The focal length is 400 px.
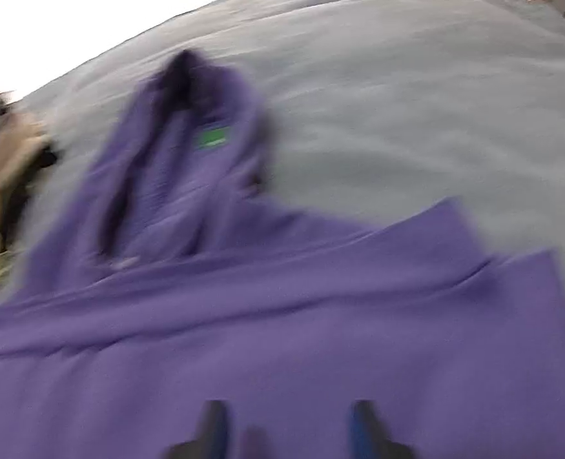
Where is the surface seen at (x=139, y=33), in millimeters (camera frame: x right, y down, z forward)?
(-393, -567, 964)

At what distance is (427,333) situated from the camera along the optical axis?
0.562ft

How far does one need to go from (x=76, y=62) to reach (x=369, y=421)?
1310 mm

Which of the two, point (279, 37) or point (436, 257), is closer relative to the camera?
point (436, 257)

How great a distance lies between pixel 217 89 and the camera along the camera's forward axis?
415mm

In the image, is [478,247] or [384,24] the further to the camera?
[384,24]

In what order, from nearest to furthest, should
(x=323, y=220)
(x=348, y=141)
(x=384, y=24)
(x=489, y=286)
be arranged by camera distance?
(x=489, y=286) < (x=323, y=220) < (x=348, y=141) < (x=384, y=24)

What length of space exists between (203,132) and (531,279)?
30.4 centimetres

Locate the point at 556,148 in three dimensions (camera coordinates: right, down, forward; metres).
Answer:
(0.207, -0.073, 0.247)

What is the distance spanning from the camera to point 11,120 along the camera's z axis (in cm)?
40.1

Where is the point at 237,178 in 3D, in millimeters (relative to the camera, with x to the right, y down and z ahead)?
(-32, -36, 277)

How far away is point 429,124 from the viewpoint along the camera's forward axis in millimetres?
299

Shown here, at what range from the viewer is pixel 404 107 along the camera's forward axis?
0.326 m

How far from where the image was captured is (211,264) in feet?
0.726

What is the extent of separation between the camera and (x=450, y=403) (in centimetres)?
14.5

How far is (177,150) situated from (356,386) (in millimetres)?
267

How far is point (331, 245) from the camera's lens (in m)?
0.218

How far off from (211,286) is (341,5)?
59.2 centimetres

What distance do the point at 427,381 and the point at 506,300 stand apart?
0.210 ft

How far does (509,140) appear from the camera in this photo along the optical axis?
10.40 inches

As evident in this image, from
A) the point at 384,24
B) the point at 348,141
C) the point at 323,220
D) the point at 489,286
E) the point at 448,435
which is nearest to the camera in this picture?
the point at 448,435

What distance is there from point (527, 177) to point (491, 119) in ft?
0.259

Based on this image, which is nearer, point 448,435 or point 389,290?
point 448,435
